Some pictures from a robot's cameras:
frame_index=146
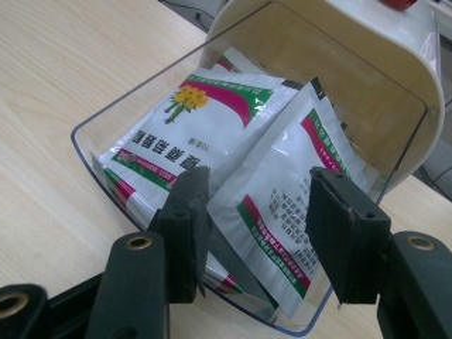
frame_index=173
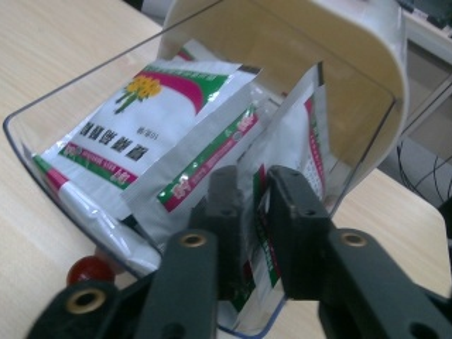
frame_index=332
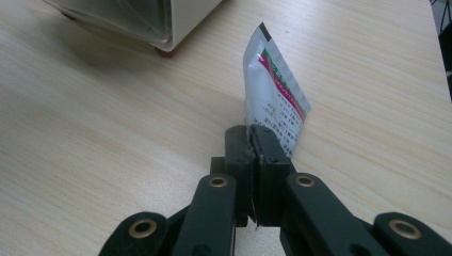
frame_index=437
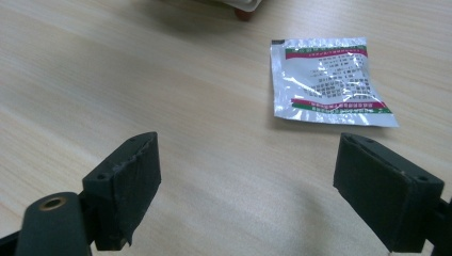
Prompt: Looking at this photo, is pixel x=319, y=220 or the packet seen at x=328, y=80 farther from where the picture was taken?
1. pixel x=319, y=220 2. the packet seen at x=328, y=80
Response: 2

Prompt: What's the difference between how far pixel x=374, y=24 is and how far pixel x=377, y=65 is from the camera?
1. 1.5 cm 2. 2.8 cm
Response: 2

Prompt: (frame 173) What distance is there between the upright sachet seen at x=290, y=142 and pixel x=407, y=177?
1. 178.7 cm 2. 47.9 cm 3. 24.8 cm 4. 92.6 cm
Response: 1

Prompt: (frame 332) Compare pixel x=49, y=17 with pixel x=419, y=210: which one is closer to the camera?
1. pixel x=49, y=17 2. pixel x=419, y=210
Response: 2

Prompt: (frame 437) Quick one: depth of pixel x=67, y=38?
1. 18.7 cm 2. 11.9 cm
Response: 1

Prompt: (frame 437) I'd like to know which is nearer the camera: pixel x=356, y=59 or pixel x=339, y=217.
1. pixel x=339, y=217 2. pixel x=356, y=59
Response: 1

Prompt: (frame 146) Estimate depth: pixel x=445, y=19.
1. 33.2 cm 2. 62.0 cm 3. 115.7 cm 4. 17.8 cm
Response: 3

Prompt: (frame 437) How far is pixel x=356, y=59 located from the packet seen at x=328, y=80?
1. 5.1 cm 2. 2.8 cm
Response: 2

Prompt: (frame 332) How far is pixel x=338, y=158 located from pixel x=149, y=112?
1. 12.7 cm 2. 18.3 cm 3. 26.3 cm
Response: 1

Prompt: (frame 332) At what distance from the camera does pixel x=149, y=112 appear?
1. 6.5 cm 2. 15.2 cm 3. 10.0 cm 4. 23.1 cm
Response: 2

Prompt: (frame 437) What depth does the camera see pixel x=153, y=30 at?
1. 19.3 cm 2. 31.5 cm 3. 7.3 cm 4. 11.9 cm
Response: 1

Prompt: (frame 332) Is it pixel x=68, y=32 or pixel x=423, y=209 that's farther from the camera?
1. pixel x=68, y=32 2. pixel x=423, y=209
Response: 1

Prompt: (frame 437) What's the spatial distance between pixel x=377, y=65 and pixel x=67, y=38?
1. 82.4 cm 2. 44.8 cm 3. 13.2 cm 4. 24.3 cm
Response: 4

